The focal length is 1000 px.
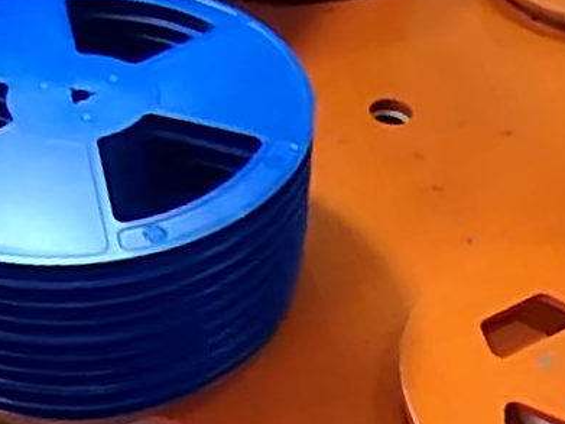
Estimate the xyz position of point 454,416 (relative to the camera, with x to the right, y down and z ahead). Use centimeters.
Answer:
(12.3, 14.6, 71.1)

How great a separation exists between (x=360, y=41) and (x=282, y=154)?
19.51 inches

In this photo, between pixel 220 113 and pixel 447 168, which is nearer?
pixel 220 113

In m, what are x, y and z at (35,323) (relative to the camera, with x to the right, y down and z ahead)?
(-0.153, 0.069, 0.627)

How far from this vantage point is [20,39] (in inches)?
30.11

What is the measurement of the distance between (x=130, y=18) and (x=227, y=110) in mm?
178

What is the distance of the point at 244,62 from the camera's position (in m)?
0.729

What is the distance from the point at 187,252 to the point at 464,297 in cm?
27.5

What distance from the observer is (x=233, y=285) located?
2.202 ft

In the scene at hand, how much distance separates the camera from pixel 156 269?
0.610 metres

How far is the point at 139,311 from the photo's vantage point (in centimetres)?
63.0

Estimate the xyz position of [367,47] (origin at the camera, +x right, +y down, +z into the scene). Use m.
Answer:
(0.094, -0.182, 1.114)

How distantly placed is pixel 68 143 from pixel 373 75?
1.579 feet

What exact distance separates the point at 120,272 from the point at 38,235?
0.056 m

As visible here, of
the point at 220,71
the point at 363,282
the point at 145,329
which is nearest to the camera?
the point at 145,329

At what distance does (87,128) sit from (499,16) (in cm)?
65.1

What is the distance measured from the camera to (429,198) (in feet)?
3.121

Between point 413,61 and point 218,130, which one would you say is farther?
point 413,61

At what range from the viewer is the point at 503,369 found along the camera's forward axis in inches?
29.29

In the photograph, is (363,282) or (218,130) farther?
(363,282)

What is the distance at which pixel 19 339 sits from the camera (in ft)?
2.092

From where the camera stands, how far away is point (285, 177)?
0.652 meters

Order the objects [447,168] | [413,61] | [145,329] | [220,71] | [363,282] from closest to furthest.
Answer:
1. [145,329]
2. [220,71]
3. [363,282]
4. [447,168]
5. [413,61]
